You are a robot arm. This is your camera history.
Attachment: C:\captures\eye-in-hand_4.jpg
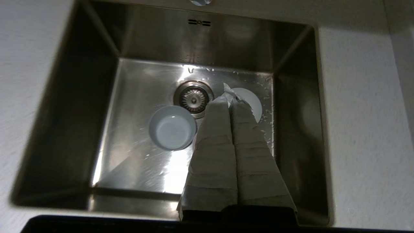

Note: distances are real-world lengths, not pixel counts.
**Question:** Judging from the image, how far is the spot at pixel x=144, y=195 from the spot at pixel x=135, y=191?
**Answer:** 27 mm

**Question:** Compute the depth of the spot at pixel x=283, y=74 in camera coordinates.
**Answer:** 582 mm

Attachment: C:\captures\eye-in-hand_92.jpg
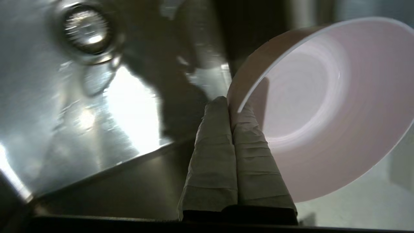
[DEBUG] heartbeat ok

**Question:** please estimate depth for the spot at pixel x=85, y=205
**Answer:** 425 mm

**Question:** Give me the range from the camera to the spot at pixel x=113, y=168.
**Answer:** 441 mm

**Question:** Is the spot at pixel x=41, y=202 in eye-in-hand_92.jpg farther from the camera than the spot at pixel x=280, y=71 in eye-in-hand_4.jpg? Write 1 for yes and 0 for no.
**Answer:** 0

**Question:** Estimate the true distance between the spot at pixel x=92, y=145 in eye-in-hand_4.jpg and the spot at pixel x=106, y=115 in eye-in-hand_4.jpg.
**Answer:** 92 mm

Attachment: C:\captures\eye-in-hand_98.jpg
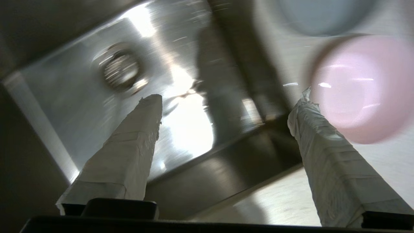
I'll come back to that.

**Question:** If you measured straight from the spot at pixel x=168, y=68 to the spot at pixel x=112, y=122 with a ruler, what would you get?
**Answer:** 183 mm

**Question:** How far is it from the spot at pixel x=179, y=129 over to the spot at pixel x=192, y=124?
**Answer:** 35 mm

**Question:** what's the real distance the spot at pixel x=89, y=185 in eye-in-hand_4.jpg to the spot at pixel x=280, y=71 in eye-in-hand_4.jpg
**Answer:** 594 mm

